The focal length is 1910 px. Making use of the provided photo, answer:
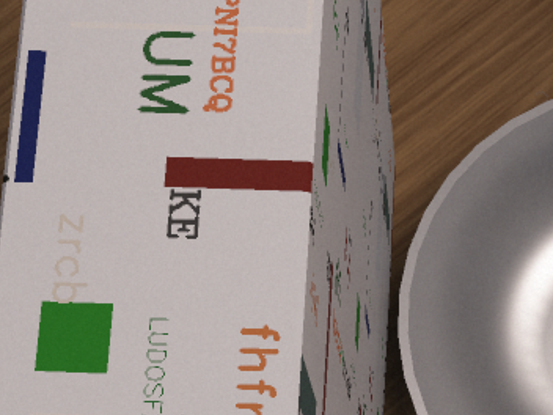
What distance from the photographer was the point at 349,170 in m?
0.41

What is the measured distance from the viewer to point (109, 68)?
332mm

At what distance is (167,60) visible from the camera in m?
0.33

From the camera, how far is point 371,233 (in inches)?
19.75

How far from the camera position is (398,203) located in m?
0.62

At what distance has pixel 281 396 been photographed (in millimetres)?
310
